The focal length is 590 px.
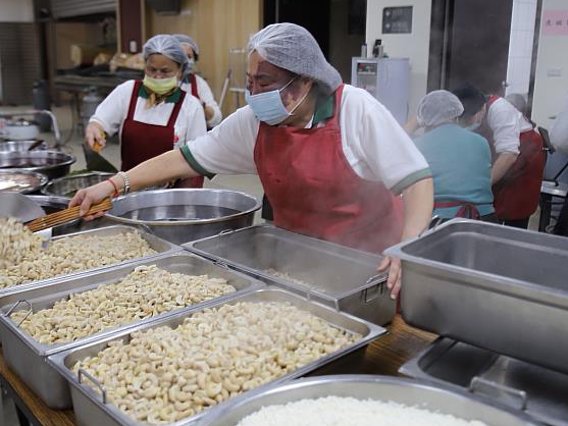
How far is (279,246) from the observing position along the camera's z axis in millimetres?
1930

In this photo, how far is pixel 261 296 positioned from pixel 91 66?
11.3 metres

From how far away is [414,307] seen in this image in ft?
3.93

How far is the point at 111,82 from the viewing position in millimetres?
9526

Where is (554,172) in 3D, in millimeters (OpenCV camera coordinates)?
(1982, -296, 4442)

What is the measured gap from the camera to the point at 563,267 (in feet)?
4.29

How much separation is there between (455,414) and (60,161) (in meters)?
2.87

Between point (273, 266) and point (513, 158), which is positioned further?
point (513, 158)

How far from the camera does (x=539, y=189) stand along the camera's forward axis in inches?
161

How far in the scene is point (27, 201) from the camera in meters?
2.14

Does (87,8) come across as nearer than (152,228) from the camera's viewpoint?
No

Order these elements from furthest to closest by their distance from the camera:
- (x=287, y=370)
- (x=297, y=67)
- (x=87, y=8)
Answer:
(x=87, y=8), (x=297, y=67), (x=287, y=370)

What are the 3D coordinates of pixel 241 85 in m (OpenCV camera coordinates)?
(-0.67, -1.98, 9.08)

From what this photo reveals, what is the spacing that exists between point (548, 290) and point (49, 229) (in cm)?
162

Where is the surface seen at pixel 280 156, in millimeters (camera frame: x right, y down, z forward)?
(-11, -191, 1994)

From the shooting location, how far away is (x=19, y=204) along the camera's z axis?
213 centimetres

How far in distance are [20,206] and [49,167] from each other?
0.99m

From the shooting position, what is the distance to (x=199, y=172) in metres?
2.25

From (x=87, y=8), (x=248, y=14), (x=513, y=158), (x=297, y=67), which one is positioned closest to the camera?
(x=297, y=67)

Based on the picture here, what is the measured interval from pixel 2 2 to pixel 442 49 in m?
14.6

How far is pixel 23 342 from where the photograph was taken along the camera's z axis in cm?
127

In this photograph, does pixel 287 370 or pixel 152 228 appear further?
pixel 152 228

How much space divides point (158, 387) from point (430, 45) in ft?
16.5
